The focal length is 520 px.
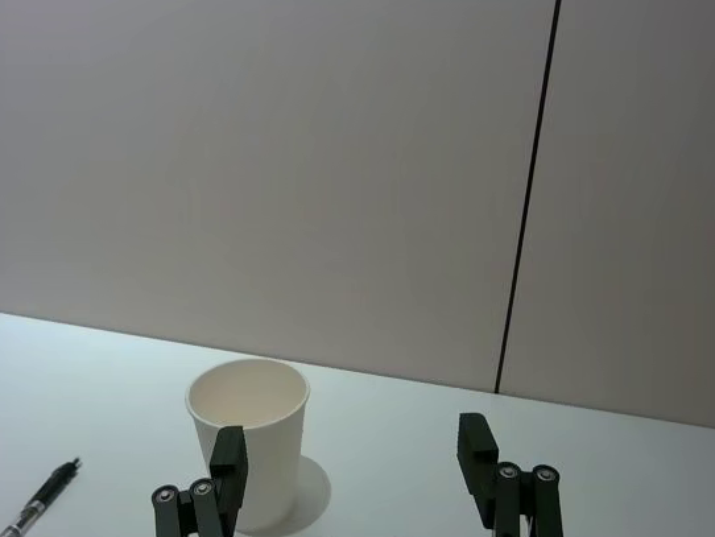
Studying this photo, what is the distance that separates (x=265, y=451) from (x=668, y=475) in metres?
0.360

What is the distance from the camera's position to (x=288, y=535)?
39.4 centimetres

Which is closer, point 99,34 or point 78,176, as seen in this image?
point 99,34

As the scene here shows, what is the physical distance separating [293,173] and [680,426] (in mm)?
458

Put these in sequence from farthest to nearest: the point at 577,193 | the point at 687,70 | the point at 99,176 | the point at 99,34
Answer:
the point at 99,176 → the point at 99,34 → the point at 577,193 → the point at 687,70

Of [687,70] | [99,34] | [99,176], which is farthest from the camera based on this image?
[99,176]

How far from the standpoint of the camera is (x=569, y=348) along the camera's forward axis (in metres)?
0.519

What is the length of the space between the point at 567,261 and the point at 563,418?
163 millimetres

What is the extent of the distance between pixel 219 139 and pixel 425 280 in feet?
0.838

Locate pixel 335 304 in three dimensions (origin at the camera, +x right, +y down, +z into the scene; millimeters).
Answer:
(-24, 39, 570)

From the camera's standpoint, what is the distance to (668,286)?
18.59 inches

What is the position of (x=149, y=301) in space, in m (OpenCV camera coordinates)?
(-0.258, 0.041, 0.635)

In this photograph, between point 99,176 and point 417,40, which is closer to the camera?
point 417,40

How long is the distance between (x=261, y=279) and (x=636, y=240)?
374mm

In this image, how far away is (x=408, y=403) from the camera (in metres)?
0.545

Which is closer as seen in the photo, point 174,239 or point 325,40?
point 325,40

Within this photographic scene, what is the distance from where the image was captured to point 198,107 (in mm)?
524

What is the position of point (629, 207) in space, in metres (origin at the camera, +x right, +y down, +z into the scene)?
(0.235, -0.052, 0.456)

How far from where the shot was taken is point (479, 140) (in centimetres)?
46.8

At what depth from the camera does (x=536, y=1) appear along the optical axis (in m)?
0.418

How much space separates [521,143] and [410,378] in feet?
0.900

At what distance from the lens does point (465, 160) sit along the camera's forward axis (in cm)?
47.7

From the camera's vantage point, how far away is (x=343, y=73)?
47.7 centimetres
